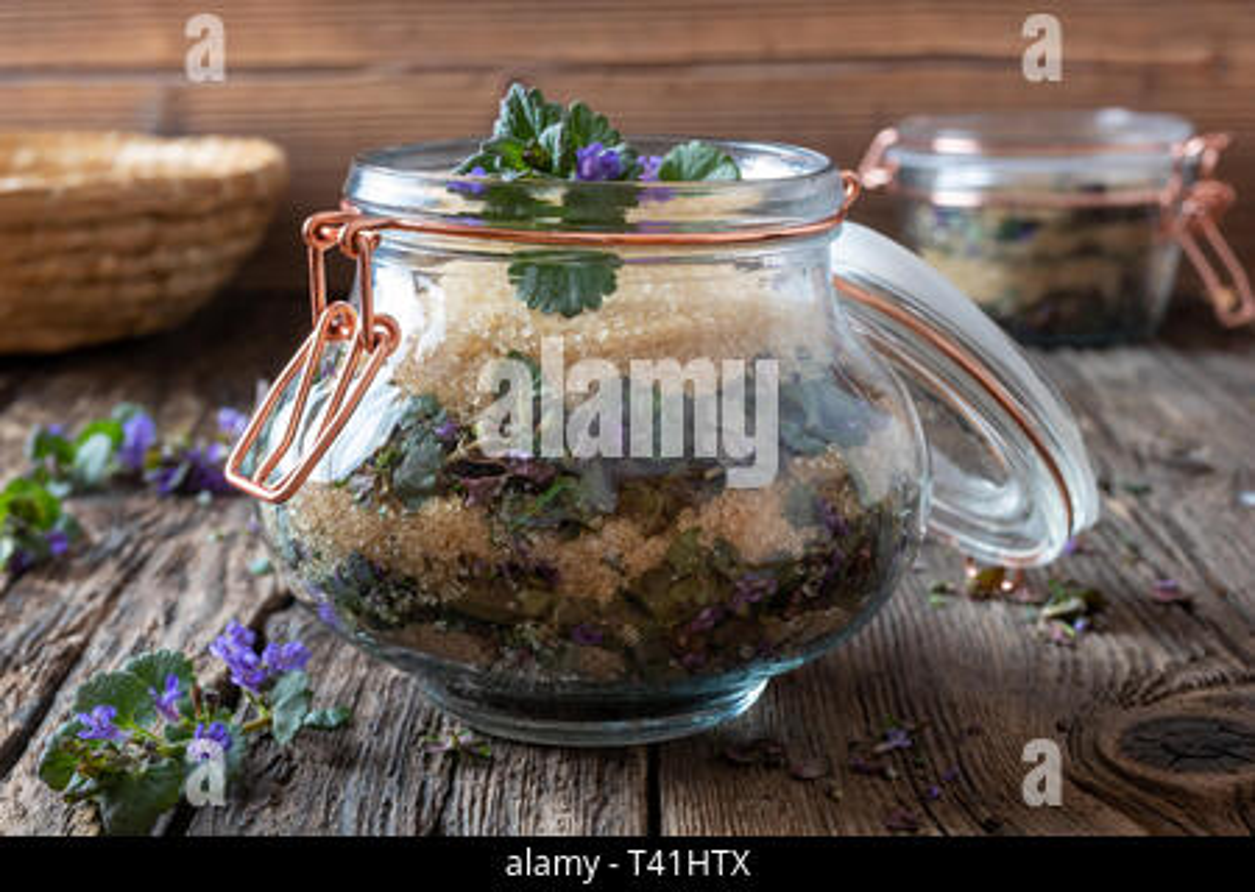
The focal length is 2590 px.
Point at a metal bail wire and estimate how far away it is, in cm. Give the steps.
Location: (310, 363)
Edge pixels: (271, 500), (366, 232)
Span in the image = √((366 − 271)² + (500 − 232)²) = 284 px
Actual span ≈ 4.7 cm
Distance from the camera = focal length × actual span ÷ span in the image = 2590 × 4.7 ÷ 284 = 42.9 cm
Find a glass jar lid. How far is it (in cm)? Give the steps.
Location: (971, 408)
Edge pixels: (854, 224), (1058, 553)
Span in the image = √((1058 − 854)² + (553 − 224)²) = 387 px
Actual span ≈ 7.1 cm
Distance from the camera = focal length × actual span ÷ span in the image = 2590 × 7.1 ÷ 387 = 47.5 cm
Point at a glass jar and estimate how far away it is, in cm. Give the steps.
Location: (640, 441)
Edge pixels: (238, 450), (1075, 433)
Span in the image = √((1075 − 238)² + (450 − 433)²) = 837 px
Actual span ≈ 13.7 cm
Distance from the camera = focal length × actual span ÷ span in the image = 2590 × 13.7 ÷ 837 = 42.4 cm
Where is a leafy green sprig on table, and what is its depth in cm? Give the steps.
Location: (177, 726)
Edge pixels: (46, 781), (308, 675)
Span in the image = √((308 − 46)² + (781 − 675)²) = 283 px
Actual span ≈ 4.8 cm
Distance from the camera = focal length × actual span ÷ span in the image = 2590 × 4.8 ÷ 283 = 43.9 cm
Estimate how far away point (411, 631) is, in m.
0.427
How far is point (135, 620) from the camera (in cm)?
51.4
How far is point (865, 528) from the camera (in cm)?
43.3
